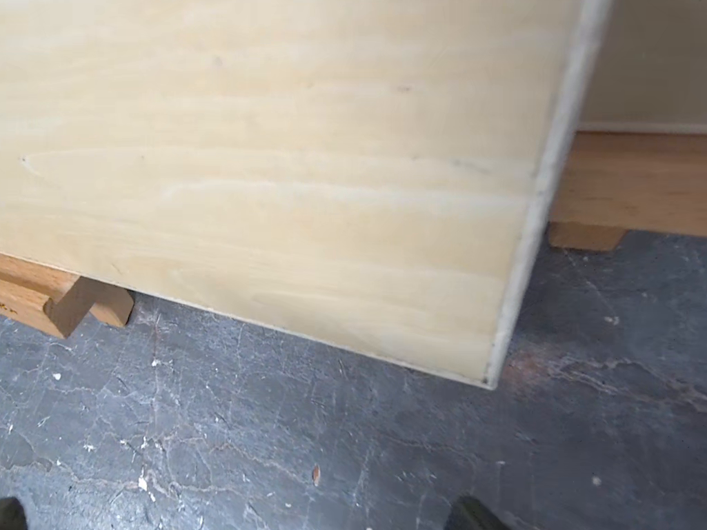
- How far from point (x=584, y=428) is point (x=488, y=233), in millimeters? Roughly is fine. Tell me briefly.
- Straight-line distance, point (x=488, y=233) to point (x=584, y=428): 120 millimetres.
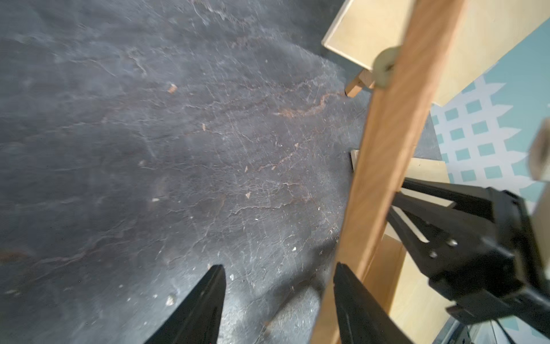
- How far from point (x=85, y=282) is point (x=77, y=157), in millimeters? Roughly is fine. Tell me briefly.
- Straight-line distance, point (x=77, y=157) to point (x=85, y=282): 72 millimetres.
